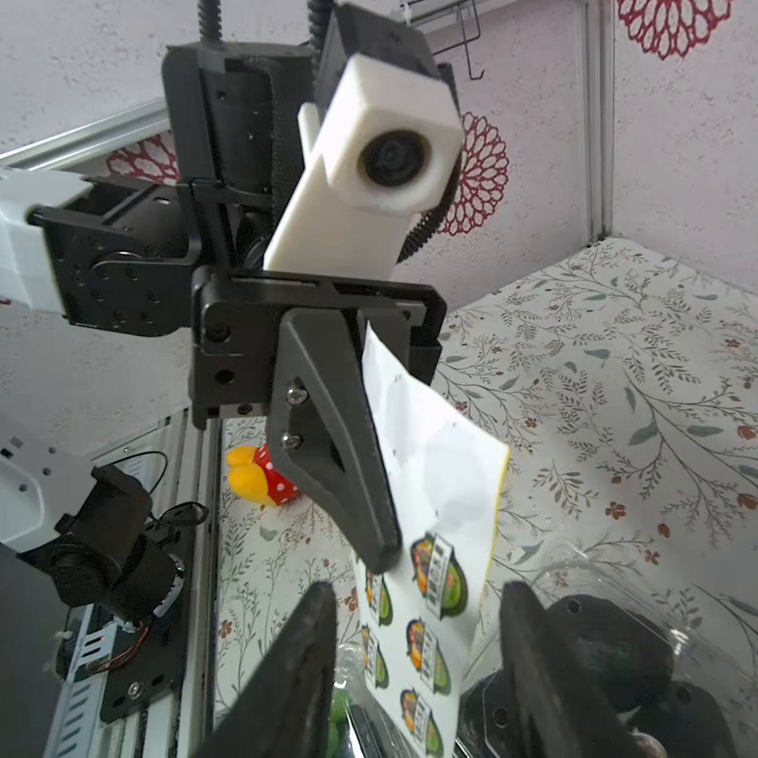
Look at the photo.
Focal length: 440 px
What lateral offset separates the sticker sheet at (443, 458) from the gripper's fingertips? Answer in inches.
0.2 inches right
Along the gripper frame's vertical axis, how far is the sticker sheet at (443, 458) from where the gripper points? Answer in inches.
0.8 inches up
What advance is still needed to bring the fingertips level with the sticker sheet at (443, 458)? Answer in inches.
approx. 0.9 inches
